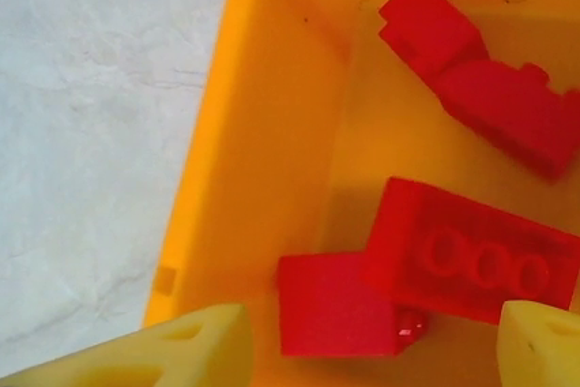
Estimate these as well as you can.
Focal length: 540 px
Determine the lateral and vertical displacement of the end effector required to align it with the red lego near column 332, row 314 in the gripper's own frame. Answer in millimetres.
left 12 millimetres / down 53 millimetres

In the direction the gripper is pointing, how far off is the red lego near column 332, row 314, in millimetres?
roughly 56 millimetres

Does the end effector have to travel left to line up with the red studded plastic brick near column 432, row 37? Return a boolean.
false

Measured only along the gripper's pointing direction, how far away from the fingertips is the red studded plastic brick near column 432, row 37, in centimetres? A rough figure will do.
roughly 11 centimetres

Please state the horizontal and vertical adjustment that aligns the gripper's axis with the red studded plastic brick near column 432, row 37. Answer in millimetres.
right 21 millimetres / up 21 millimetres

